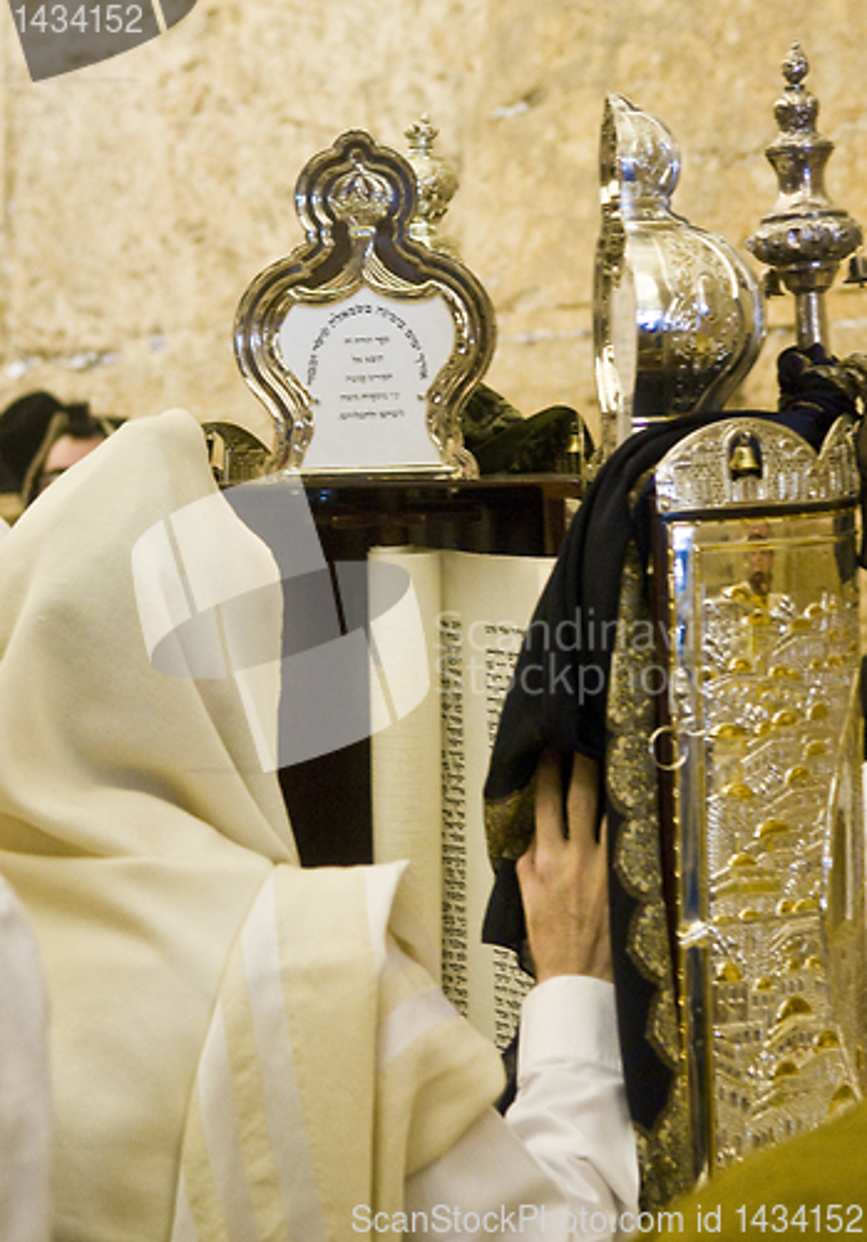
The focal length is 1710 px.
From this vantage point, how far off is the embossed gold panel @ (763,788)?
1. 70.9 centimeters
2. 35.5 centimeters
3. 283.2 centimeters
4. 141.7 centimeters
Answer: 4
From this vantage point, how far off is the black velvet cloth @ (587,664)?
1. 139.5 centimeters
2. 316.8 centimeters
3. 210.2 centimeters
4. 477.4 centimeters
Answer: 1
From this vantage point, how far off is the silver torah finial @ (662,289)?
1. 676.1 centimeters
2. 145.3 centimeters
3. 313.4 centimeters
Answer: 2
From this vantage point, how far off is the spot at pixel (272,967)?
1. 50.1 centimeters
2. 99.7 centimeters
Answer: 2
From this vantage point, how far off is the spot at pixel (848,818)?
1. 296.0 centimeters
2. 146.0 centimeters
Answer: 2
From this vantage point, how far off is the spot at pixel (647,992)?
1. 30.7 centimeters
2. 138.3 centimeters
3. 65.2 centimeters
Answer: 2
